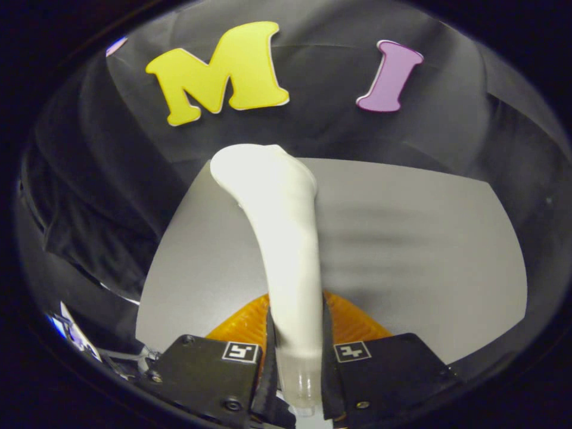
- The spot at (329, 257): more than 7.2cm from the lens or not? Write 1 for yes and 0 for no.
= 1
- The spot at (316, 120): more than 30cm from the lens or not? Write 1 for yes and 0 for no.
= 1
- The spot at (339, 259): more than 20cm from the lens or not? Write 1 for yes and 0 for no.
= 0
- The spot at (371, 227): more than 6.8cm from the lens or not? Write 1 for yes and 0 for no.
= 1
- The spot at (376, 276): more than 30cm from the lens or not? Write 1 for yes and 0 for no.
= 0
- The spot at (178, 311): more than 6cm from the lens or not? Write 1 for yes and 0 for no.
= 1
